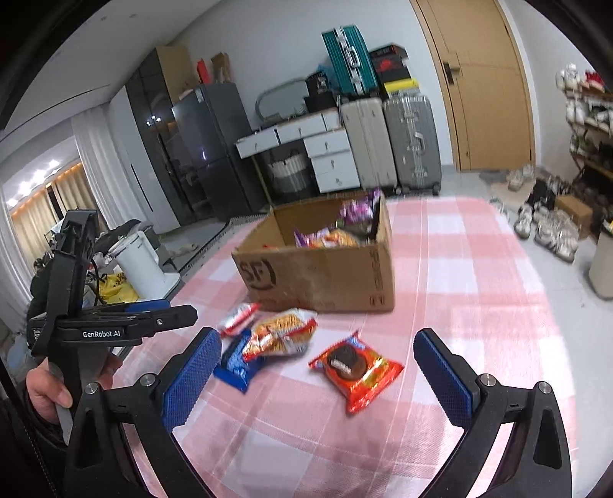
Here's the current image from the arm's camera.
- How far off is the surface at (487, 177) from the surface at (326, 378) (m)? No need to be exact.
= 2.6
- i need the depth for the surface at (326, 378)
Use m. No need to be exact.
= 0.3
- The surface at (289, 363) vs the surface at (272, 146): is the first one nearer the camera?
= yes
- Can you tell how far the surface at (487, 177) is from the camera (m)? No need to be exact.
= 1.9
